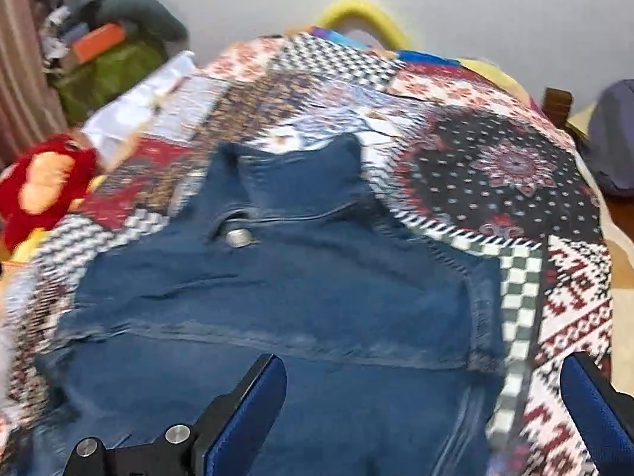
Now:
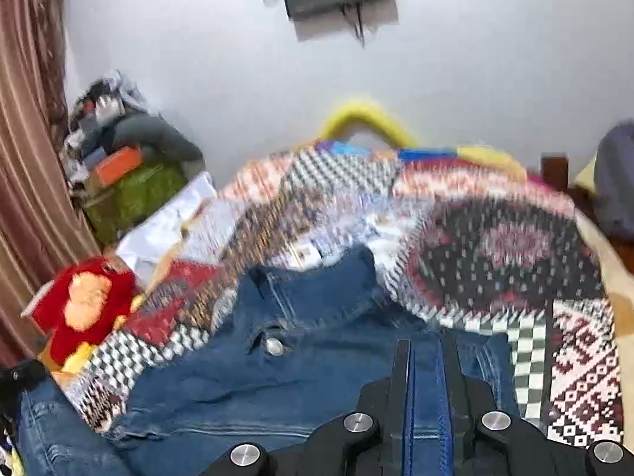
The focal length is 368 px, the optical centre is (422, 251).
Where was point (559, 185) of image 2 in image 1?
[558, 121]
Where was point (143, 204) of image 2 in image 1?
[119, 82]
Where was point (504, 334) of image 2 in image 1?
[496, 259]
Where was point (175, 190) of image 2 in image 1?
[153, 68]
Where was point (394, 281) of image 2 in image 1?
[381, 180]
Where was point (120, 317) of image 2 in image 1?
[77, 200]
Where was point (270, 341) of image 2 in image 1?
[234, 231]
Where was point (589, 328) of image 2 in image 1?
[586, 272]
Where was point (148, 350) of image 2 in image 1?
[101, 236]
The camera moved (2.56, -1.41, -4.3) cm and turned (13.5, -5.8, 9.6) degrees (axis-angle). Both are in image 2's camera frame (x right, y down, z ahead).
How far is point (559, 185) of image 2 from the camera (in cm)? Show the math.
In image 1: (558, 121)
Lens distortion: too large to triangulate
Estimated depth: about 86.7 cm
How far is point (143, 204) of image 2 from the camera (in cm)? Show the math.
In image 1: (119, 82)
Lens distortion: too large to triangulate
Estimated depth: about 132.9 cm
